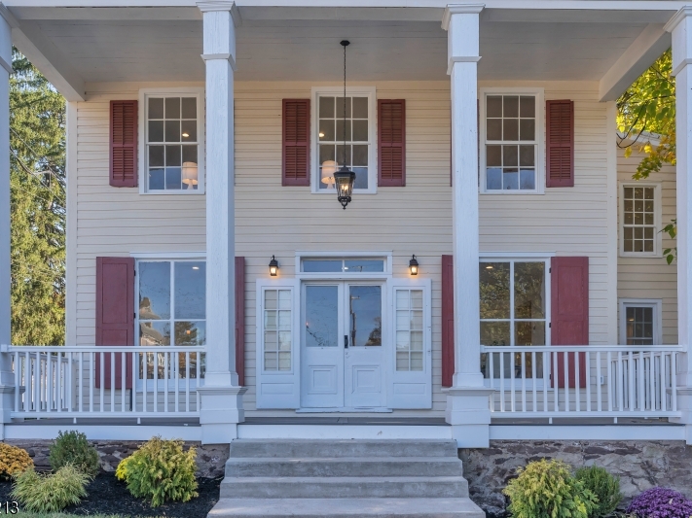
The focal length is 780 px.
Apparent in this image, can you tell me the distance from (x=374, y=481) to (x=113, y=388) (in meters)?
2.93

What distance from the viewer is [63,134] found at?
2395 cm

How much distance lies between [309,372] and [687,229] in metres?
4.55

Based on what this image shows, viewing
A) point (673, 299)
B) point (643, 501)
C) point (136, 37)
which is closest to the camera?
point (643, 501)

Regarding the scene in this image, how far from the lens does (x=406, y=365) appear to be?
9456 millimetres

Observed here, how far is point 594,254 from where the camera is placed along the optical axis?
960 cm

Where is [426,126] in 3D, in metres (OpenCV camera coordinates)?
(1.00, -1.64, 9.65)

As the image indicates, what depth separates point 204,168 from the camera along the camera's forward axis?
961cm

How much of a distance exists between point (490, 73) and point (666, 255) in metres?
3.59

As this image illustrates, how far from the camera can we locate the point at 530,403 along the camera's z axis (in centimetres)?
935

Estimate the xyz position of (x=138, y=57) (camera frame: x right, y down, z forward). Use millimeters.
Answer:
(-2353, -2286, 8841)

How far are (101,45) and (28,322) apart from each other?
54.9 feet

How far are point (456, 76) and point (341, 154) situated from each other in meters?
2.65

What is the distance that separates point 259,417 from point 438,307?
8.26 feet

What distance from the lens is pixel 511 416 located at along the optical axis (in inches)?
289

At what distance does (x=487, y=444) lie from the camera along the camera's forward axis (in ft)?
23.3

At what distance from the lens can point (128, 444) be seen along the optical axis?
732 cm

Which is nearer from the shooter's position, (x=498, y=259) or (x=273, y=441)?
(x=273, y=441)

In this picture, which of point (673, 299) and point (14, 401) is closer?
point (14, 401)

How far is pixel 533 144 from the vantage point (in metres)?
9.67

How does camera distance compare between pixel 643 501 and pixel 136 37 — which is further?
pixel 136 37

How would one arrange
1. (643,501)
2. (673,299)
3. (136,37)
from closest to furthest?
1. (643,501)
2. (136,37)
3. (673,299)

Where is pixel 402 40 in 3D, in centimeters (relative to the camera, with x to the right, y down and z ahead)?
(61, -236, 839)
